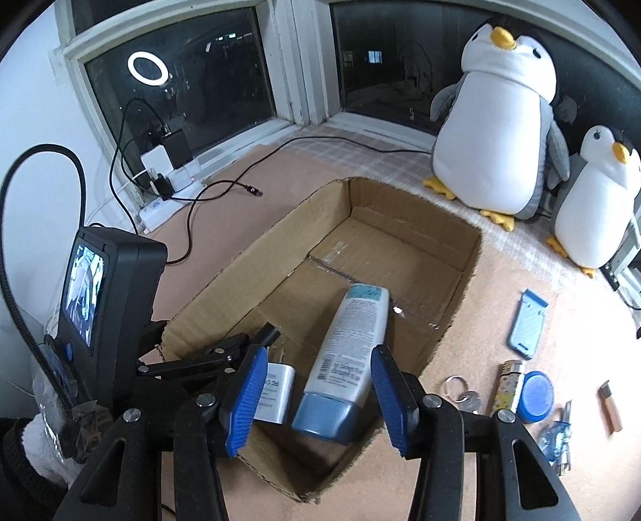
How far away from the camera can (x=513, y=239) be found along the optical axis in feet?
0.922

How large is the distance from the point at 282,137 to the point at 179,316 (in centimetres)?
47.2

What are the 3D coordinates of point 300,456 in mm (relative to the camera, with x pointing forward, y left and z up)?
(156, 15, -148)

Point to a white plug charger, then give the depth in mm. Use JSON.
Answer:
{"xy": [275, 387], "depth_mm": 172}

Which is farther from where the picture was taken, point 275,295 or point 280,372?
point 275,295

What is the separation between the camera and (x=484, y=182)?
0.273 meters

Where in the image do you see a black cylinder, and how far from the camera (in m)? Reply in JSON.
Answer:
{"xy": [268, 332], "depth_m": 0.211}

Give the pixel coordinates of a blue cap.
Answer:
(536, 397)

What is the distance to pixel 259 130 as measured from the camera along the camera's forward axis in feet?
1.716

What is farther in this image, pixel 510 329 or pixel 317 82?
pixel 317 82

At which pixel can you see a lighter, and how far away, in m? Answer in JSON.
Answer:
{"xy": [506, 382], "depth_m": 0.162}

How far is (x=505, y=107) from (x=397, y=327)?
0.286m

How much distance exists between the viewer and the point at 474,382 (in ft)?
0.587

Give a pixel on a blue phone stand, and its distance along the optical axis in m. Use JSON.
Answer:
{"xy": [528, 323], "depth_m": 0.199}

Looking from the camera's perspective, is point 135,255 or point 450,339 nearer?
point 135,255

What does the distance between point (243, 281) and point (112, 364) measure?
5.89 inches

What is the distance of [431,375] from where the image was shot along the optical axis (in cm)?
19.0

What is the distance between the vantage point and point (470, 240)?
0.219m

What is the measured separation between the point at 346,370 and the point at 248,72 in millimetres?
585

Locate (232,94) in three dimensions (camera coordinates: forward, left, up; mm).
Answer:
(449, 184, 359)

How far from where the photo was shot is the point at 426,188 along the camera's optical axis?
359 millimetres

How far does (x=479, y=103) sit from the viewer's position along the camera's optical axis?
9.11 inches

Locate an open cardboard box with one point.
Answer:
(468, 268)
